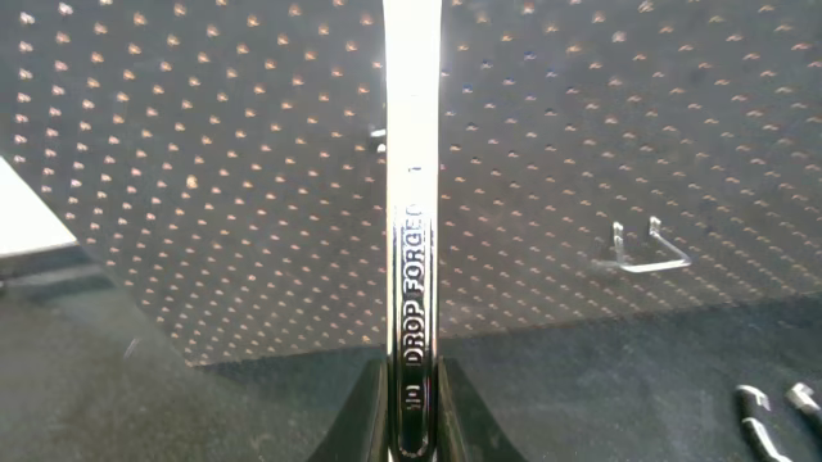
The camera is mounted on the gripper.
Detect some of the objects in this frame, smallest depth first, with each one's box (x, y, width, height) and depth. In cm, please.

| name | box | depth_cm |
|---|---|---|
| metal pegboard hook | [370, 128, 17, 26] | 28.0 |
| black and silver tool | [736, 385, 55, 77] | 32.2 |
| metal pegboard hook | [593, 216, 99, 57] | 34.4 |

